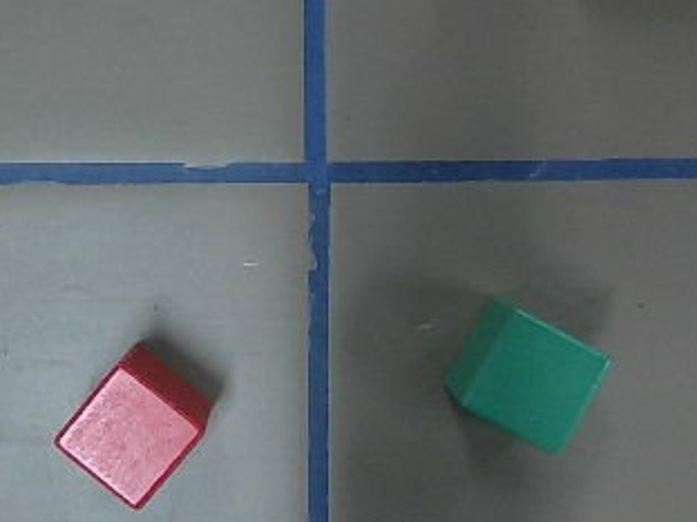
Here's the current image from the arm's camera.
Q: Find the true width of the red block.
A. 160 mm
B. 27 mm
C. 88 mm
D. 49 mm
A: D.
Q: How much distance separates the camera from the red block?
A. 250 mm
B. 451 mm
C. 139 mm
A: B.
